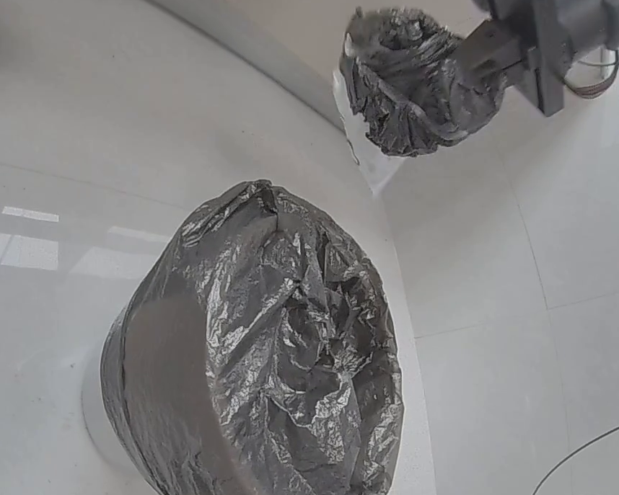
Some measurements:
**Question:** What is the distance between the camera and the spot at pixel x=508, y=66?
**Answer:** 21cm.

**Question:** Can you tell how much farther the camera is from the spot at pixel x=462, y=491 than from the spot at pixel x=84, y=349?
**Answer:** 58cm.

**Question:** Along the camera's depth axis, how much farther is the spot at pixel x=299, y=53 than the spot at pixel x=360, y=354?
**Answer:** 46cm.

**Question:** Is the separation between the spot at pixel x=482, y=83 and the camera under 40cm?
**Answer:** Yes.

**Question:** What distance separates the spot at pixel x=509, y=55 from the camera?
**Answer:** 20cm.

